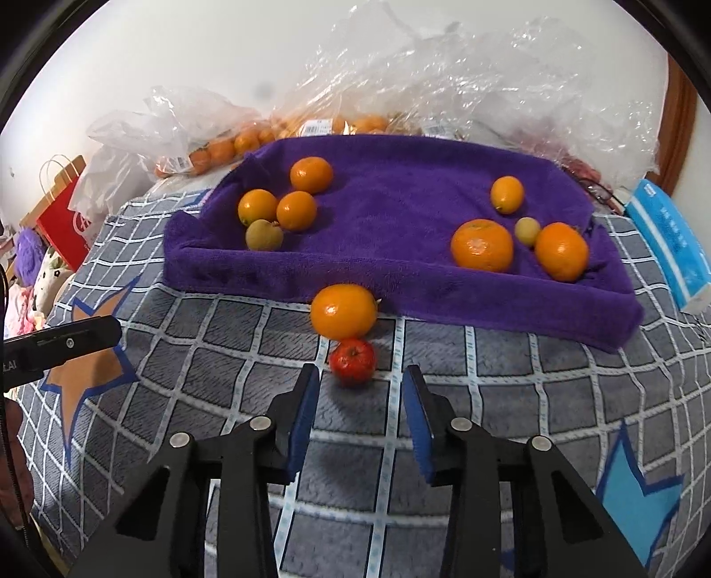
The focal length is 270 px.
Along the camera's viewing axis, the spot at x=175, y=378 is 140 mm out.
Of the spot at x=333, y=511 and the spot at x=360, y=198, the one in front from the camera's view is the spot at x=333, y=511.
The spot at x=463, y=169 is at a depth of 256 mm.
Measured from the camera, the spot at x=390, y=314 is 163 mm away.
